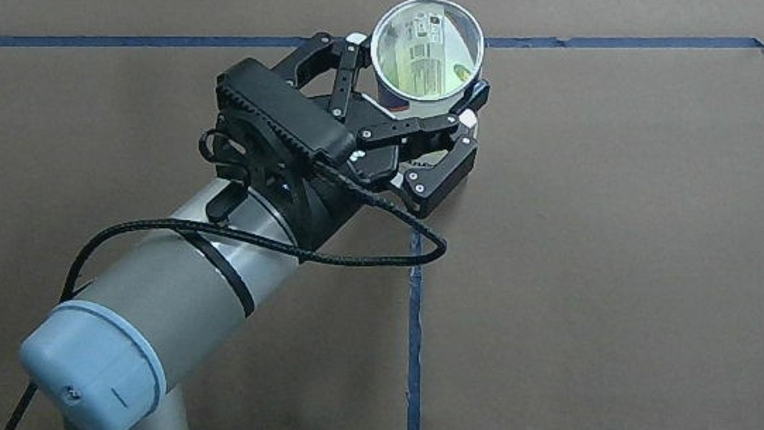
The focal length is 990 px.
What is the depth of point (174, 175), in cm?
85.2
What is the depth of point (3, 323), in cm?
79.9
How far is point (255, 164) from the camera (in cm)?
56.2
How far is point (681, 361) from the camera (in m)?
0.795
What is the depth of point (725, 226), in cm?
83.9
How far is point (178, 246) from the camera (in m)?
0.553
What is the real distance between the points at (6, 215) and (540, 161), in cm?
45.6
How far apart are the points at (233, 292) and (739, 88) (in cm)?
52.5
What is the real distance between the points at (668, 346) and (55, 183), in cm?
53.5
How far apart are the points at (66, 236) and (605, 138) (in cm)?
46.7
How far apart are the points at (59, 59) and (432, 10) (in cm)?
39.3
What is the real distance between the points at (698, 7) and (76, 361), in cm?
63.2
